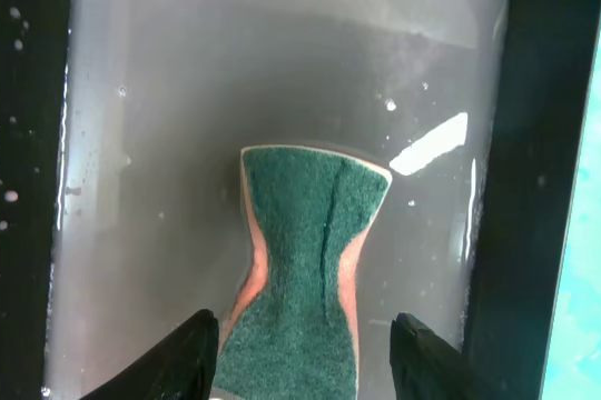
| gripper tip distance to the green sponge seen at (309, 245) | 2.3 cm |
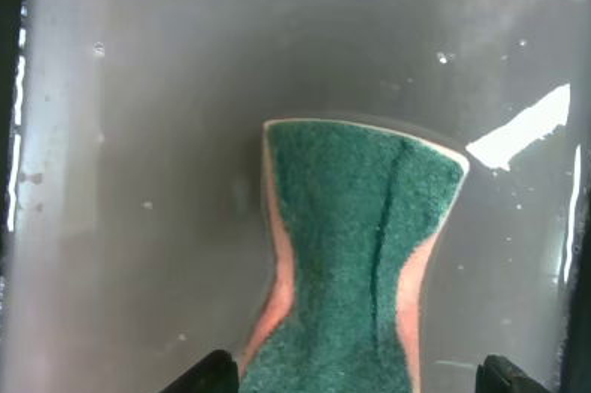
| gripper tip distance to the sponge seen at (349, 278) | 2.1 cm |
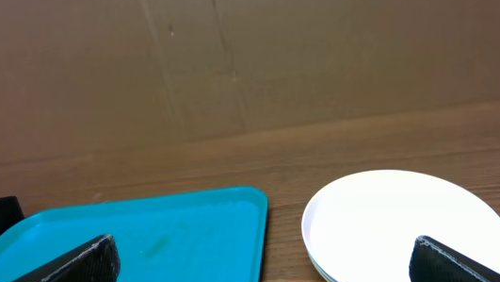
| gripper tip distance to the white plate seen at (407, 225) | 28.4 cm |
